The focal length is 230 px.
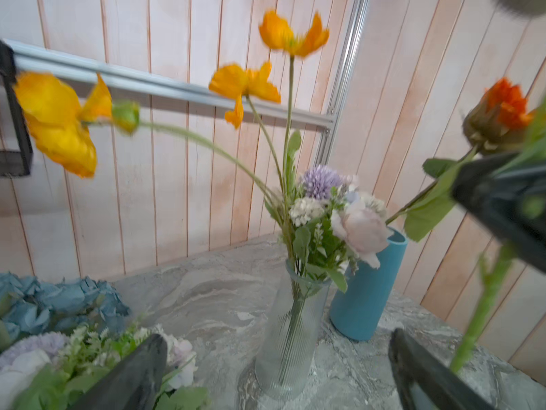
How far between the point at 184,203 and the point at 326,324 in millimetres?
427

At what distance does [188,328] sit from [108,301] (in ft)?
0.451

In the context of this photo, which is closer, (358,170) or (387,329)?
(387,329)

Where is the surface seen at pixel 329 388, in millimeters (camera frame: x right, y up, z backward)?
(93, -282, -367)

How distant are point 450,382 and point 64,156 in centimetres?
24.2

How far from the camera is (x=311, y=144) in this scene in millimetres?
815

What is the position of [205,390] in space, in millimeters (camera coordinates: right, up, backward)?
(-83, -214, -278)

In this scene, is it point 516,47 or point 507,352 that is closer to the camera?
point 516,47

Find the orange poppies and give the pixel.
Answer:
(57, 117)

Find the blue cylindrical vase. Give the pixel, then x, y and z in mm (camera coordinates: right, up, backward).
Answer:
[368, 295], at (179, -158, -422)

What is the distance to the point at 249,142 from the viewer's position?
654 mm

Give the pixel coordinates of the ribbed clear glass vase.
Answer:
(288, 337)

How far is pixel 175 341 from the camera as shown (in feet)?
1.026

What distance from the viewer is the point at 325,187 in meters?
0.289

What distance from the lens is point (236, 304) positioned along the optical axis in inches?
19.15

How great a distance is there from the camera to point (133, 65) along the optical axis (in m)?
0.431

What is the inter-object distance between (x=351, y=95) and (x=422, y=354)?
2.672 ft

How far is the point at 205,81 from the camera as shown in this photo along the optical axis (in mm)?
522

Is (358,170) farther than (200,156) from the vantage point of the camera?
Yes

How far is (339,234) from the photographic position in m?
0.228
